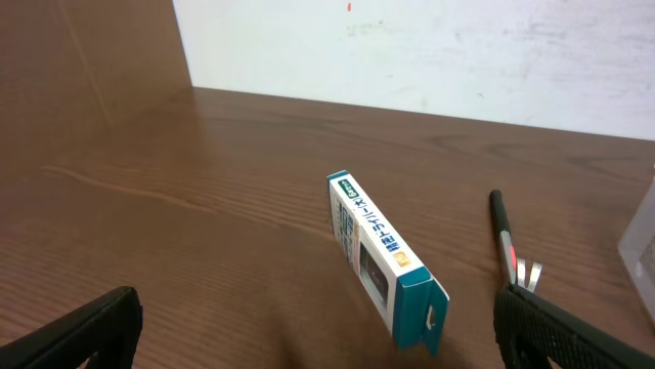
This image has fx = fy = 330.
- I need to know whether the box seen at [407, 293] is less than 7 cm from the hand's fingertips.
= no
